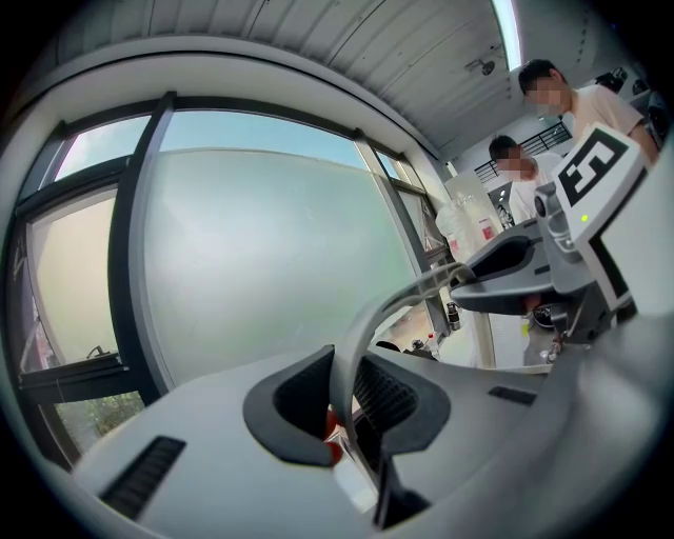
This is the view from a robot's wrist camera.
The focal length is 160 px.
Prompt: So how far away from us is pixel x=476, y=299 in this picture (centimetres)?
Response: About 11.4 centimetres from the camera.

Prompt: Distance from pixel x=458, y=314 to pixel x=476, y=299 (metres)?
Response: Somewhere around 1.455 metres.

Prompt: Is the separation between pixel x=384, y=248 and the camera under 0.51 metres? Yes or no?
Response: No.

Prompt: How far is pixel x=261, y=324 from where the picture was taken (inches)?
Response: It's 22.2 inches away.

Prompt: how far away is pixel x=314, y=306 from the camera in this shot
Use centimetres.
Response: Looks like 70.3 centimetres.

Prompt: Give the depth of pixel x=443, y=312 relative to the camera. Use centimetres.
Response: Its depth is about 116.7 centimetres.

